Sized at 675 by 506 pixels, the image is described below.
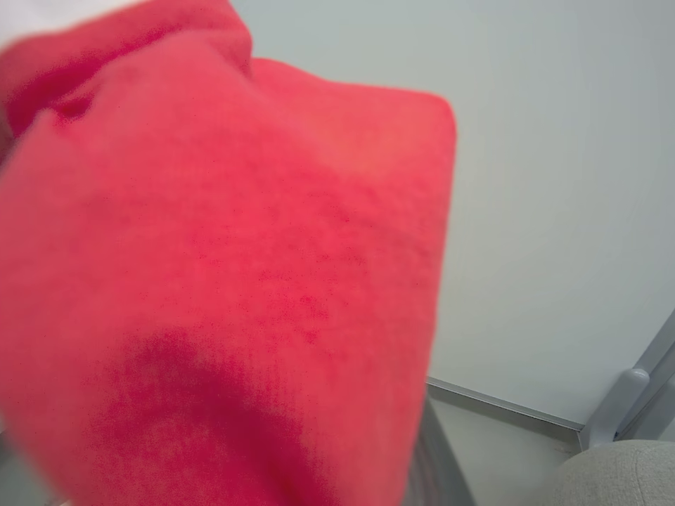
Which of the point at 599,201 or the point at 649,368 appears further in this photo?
the point at 649,368

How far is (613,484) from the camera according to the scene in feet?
1.001

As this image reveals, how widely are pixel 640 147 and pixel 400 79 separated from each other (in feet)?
1.064

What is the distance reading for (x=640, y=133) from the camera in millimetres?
419

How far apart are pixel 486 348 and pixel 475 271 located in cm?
16.0

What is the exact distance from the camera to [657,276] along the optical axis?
48.1cm

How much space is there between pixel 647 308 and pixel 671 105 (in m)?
0.291

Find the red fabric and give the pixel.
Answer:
(205,282)

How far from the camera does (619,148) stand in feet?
1.421

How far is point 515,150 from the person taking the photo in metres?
0.475

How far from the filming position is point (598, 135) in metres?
0.435

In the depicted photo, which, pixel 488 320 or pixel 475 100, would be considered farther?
pixel 488 320

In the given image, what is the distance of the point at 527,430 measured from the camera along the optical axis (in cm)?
69.6

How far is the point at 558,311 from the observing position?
1.811 feet

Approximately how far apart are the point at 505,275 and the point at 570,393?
0.267 m

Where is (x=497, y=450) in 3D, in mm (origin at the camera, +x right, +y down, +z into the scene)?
(307, 380, 650)

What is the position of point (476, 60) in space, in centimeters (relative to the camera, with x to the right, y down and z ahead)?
(18.2, -25.2, 44.3)
